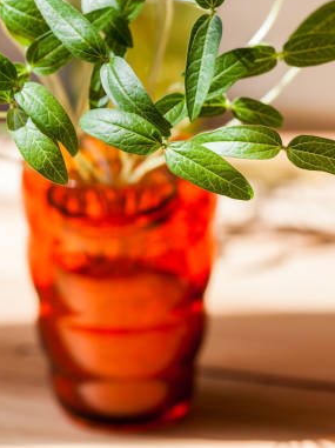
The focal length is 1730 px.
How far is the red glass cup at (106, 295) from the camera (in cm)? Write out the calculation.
Edge pixels: (160, 168), (160, 424)
True size ≈ 10.7 cm
Apparent size = 424 - 168 = 256 px
Distance from the camera = focal length · true size / apparent size = 1730 · 10.7 / 256 = 72.3 cm
